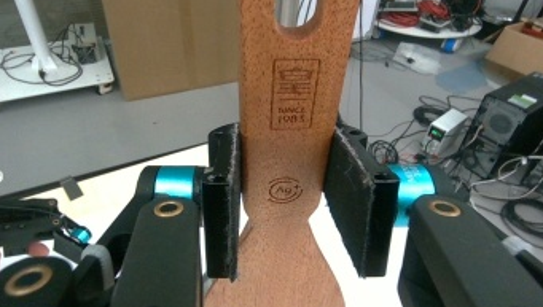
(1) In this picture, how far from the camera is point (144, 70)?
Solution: About 1.73 meters.
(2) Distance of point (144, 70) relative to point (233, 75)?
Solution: About 0.51 meters.
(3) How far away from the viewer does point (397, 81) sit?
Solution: About 2.18 meters.
